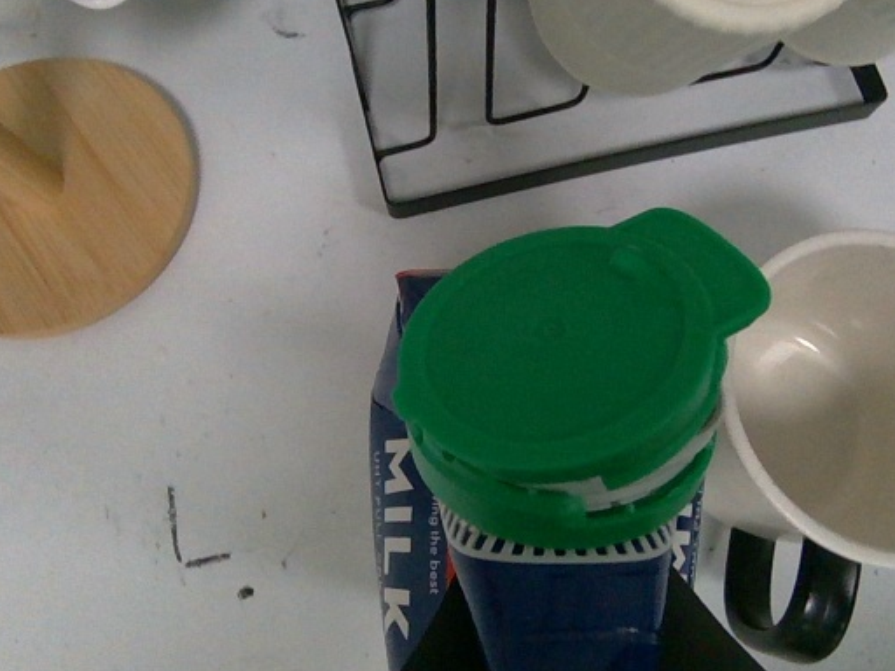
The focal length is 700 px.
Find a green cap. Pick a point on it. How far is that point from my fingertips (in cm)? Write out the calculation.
Where the fingertips would meet: pixel (532, 453), depth ≈ 10.2 cm
Green cap: pixel (565, 357), depth ≈ 6.3 cm
Forward = object depth - fingertip depth = 6.3 - 10.2 = -3.9 cm
Right of the fingertips ≈ 0.0 cm
Down from the fingertips ≈ -1.7 cm
Straight-line distance = sqrt(forward^2 + right^2 + down^2) = sqrt((-3.9)^2 + 0.0^2 + (-1.7)^2) = 4.3 cm
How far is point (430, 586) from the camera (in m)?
0.123
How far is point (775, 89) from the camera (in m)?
0.313
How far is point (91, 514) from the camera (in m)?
0.261
